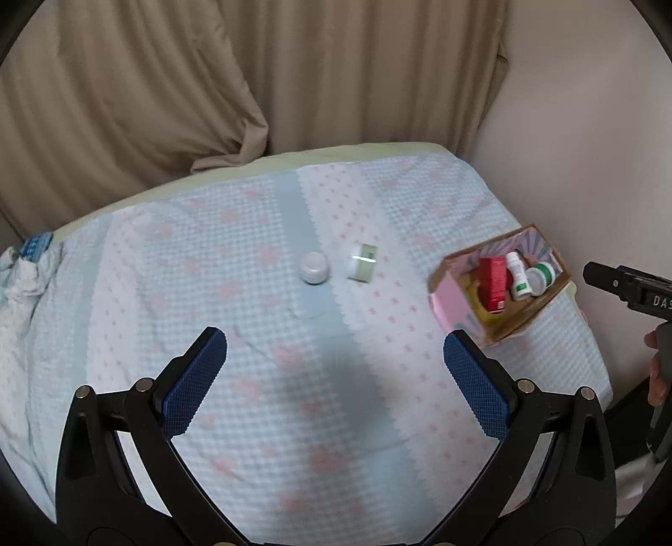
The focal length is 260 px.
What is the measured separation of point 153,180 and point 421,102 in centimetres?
104.3

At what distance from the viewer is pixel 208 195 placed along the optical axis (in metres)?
0.636

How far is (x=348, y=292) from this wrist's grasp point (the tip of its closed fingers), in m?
0.361

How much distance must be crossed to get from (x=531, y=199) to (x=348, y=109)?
0.784 metres

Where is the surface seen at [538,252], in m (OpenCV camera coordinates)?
(0.495, -0.020, 0.487)

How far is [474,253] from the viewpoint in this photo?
17.83 inches

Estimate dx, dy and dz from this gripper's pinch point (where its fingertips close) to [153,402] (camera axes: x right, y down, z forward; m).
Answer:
(-0.054, 0.008, -0.076)

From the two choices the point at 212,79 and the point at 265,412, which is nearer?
the point at 265,412

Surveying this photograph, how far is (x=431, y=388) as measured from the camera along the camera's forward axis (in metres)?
0.380

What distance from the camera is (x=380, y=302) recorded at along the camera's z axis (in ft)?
1.572

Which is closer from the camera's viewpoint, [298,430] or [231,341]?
[298,430]

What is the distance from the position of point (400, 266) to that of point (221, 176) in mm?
569

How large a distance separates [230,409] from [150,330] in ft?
0.779

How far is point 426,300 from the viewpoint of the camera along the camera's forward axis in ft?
1.574

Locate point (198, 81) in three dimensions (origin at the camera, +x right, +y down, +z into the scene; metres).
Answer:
(-0.354, -0.464, 0.477)

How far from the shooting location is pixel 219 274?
19.92 inches

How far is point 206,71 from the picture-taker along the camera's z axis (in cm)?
46.8

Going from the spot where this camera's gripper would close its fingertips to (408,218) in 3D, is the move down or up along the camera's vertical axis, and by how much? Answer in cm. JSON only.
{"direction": "up", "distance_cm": 13.6}

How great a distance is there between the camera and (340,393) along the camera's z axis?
0.380m

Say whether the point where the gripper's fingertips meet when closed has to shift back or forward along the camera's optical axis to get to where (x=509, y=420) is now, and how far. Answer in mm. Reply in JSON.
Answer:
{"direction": "back", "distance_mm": 78}

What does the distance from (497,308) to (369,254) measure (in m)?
0.278

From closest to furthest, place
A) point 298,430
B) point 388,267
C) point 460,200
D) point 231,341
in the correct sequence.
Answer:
point 298,430 → point 231,341 → point 388,267 → point 460,200

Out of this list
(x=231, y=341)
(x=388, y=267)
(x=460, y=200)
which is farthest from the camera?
(x=460, y=200)

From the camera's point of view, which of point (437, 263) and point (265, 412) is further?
point (437, 263)

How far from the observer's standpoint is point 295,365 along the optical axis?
0.407 meters

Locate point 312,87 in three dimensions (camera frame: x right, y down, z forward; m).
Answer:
(-0.069, -0.531, 0.665)

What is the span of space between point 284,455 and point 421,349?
0.296 meters
